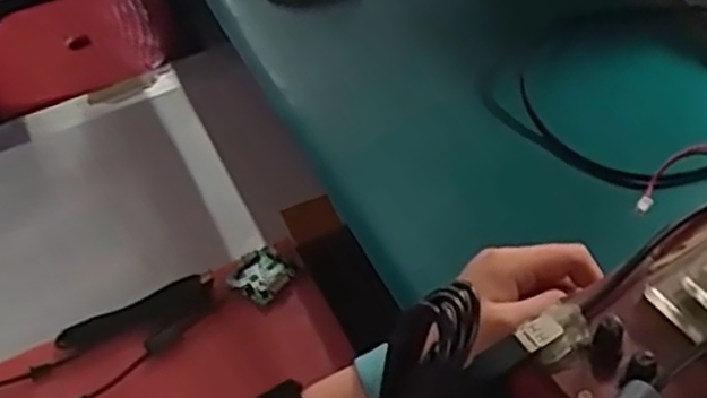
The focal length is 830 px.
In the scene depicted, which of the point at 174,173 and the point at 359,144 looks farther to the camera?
the point at 174,173

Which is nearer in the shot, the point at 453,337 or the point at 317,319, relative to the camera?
the point at 453,337

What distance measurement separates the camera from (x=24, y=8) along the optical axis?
1250mm

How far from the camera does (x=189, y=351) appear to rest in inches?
30.19

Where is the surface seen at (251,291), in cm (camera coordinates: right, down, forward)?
(-9.6, 8.9, 81.1)

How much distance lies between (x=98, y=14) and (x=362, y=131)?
55.5cm

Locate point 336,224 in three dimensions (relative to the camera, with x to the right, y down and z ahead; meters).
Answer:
(-0.017, 0.027, 0.880)

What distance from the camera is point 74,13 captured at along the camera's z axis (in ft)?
3.998

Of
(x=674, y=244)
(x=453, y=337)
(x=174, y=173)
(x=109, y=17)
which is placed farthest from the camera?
(x=109, y=17)

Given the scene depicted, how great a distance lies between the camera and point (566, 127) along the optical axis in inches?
22.75

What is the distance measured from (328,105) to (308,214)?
5.15 inches

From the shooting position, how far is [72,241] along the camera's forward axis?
3.036ft

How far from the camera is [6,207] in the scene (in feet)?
3.210

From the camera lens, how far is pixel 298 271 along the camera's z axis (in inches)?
32.21

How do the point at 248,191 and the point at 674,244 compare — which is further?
the point at 248,191

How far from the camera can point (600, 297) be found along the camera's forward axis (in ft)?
1.233

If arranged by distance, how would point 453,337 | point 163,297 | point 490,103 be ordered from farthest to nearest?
point 163,297 → point 490,103 → point 453,337

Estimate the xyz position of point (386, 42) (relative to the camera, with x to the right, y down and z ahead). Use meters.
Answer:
(0.030, -0.139, 0.750)

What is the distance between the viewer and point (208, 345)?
769 millimetres

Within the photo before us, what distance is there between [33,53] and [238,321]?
0.575 m

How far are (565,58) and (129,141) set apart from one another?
1.887 feet

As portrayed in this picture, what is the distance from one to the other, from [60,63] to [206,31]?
0.197 m

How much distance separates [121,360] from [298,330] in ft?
0.519
